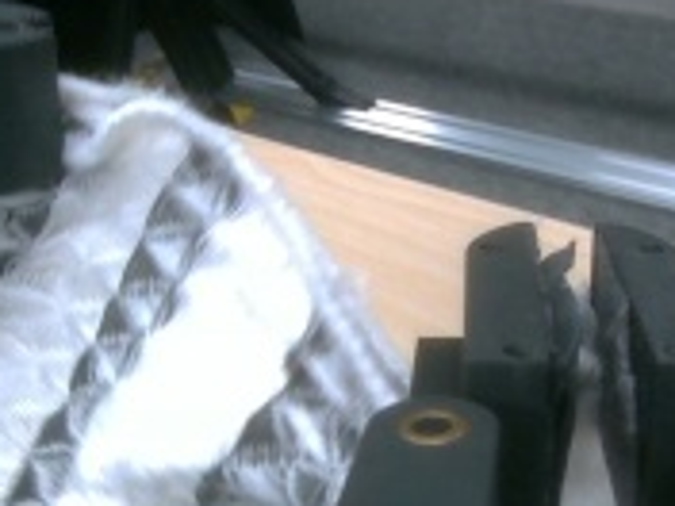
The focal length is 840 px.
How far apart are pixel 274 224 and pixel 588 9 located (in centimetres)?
156.9

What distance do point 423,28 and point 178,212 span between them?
62.62 inches

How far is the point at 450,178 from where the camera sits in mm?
1433

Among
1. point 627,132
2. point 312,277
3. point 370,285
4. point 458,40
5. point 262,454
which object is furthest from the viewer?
point 458,40

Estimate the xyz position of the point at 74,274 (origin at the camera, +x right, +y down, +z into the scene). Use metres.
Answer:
(-0.045, 0.004, 0.156)

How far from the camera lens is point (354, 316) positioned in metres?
0.153

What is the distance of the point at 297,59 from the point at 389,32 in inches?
11.37

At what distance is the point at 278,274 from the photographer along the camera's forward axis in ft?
0.521

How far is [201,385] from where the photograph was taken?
0.469ft

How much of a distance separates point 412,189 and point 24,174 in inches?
14.21

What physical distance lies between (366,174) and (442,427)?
0.437 meters

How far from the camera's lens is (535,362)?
75 mm

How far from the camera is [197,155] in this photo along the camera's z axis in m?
0.171

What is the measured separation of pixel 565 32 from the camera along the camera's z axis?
5.071 ft

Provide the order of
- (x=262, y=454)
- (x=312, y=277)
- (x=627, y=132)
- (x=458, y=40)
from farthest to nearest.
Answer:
(x=458, y=40) > (x=627, y=132) > (x=312, y=277) > (x=262, y=454)

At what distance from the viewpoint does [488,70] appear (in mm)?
1536

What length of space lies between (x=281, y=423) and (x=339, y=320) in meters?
0.023

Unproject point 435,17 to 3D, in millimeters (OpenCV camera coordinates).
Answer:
(203, -484, 1693)

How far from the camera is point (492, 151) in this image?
1375mm

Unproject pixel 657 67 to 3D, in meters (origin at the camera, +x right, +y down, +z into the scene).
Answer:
(0.574, -0.335, 1.419)

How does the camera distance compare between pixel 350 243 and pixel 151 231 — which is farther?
pixel 350 243

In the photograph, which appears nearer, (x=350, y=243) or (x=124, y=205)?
(x=124, y=205)

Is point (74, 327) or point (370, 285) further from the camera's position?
point (370, 285)
